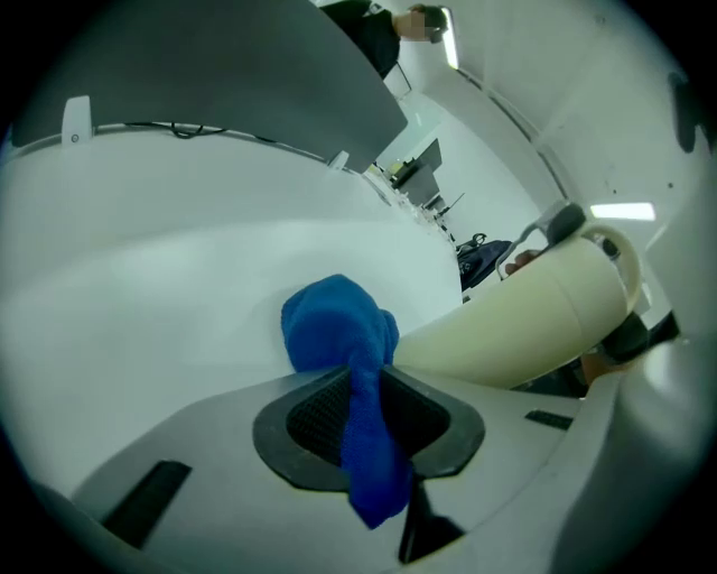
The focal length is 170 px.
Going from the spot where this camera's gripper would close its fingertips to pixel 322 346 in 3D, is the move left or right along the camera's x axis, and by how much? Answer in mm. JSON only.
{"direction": "left", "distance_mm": 33}

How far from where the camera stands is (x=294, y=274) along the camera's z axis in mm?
161

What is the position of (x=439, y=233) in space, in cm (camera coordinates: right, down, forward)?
(68.4, -45.5, 135.8)

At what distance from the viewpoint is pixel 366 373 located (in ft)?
0.30

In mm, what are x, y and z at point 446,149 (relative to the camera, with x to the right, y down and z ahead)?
(1605, -2565, 2465)

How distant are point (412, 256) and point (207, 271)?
0.44 meters

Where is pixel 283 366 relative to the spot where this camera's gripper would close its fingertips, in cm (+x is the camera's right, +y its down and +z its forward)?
(-6.4, 0.5, 0.1)

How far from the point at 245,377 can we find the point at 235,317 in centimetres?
4.2

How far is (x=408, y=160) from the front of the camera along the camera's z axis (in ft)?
9.44

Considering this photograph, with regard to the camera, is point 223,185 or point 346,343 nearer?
point 346,343

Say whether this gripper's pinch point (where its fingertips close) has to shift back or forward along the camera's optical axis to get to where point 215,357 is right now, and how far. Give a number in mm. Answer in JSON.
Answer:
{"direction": "back", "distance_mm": 28}

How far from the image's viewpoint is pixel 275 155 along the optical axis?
10.02 inches

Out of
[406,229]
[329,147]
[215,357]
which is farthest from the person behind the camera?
[406,229]

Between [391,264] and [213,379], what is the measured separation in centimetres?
31.2

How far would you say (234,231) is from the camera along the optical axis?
5.29 inches

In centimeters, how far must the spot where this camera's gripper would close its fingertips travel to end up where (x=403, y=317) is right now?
16.0

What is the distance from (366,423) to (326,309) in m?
0.07

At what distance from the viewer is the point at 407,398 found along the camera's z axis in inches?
2.97

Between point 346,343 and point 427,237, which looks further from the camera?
point 427,237

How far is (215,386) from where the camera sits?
0.242 ft

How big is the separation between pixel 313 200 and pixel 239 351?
0.812ft

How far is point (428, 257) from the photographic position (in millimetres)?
573

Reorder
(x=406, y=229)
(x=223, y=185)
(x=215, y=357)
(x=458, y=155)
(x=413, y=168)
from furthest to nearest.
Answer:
(x=458, y=155) > (x=413, y=168) > (x=406, y=229) > (x=223, y=185) > (x=215, y=357)

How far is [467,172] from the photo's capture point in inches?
97.58

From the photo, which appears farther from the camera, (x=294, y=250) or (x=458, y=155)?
(x=458, y=155)

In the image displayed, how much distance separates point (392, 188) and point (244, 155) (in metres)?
0.79

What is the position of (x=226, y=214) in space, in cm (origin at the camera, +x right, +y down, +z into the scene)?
(-13.3, -7.1, 13.5)
